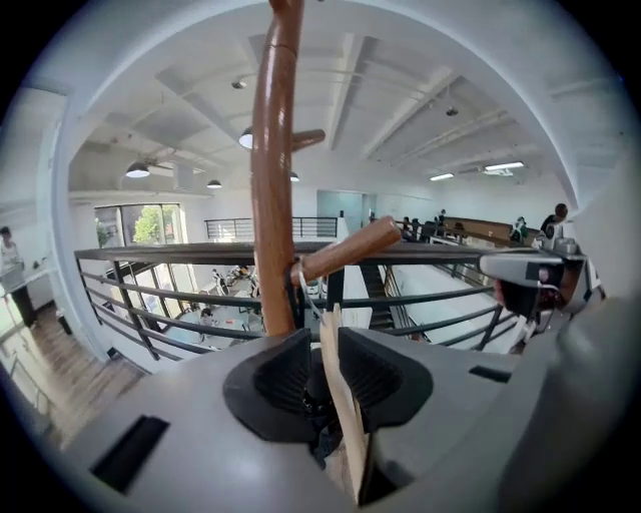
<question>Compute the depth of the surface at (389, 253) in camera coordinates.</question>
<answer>52 centimeters</answer>
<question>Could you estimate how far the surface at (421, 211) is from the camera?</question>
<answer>575 centimeters</answer>
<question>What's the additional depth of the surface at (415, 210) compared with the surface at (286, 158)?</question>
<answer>565 centimeters</answer>
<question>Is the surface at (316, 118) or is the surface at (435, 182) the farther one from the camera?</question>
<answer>the surface at (435, 182)</answer>
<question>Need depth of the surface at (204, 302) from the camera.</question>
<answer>56 centimeters</answer>
